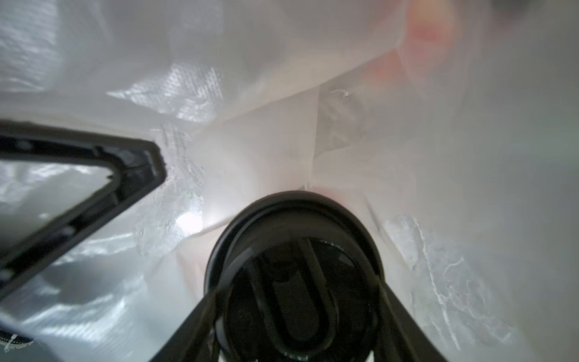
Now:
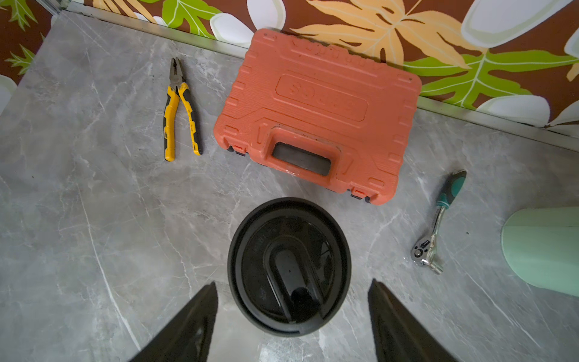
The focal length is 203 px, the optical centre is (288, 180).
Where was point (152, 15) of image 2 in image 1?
out of view
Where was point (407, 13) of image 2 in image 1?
out of view
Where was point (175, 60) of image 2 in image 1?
out of view
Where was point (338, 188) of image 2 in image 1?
out of view
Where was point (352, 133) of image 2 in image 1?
out of view
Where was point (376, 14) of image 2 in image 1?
out of view
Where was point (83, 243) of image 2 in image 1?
[148, 17]
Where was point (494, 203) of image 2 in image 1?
out of view
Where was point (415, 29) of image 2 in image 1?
out of view
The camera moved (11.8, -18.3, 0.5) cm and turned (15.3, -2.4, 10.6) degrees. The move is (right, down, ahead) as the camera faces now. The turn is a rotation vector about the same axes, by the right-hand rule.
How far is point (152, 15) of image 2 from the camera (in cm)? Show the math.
Same point in image 1: out of view, so can't triangulate
Depth by eye ≈ 40.2 cm
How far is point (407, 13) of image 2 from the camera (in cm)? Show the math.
Same point in image 1: out of view, so can't triangulate
Depth by eye ≈ 26.0 cm
